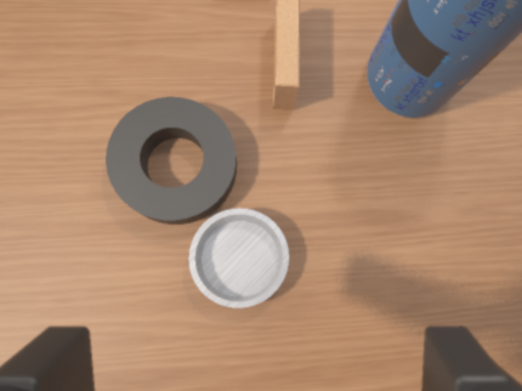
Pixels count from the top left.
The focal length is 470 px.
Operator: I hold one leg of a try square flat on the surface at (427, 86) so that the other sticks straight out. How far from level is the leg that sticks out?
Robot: About 0 deg.
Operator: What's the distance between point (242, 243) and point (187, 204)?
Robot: About 3.6 cm.
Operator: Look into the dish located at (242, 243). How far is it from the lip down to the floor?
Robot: About 1.2 cm.
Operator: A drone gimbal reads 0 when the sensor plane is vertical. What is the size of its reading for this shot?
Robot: About 79 deg.
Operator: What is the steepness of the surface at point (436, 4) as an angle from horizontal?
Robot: About 90 deg.
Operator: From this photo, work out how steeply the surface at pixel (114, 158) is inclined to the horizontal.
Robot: About 0 deg.
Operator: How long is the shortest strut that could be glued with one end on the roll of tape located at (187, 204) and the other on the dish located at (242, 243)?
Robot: About 0.4 cm.
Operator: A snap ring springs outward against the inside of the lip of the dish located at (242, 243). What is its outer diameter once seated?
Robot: About 4.4 cm.
